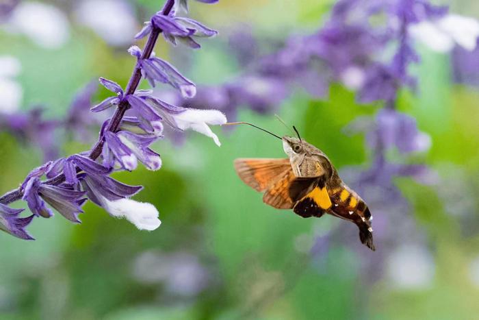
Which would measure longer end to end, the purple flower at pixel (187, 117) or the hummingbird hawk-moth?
the hummingbird hawk-moth
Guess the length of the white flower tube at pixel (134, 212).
16 millimetres
